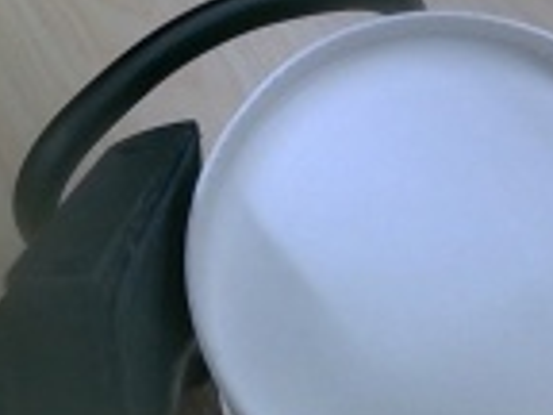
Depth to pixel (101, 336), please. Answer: Approx. 7.3cm.
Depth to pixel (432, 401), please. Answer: Approx. 7.8cm.
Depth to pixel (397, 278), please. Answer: Approx. 8.2cm.
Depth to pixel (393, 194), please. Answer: Approx. 8.4cm.
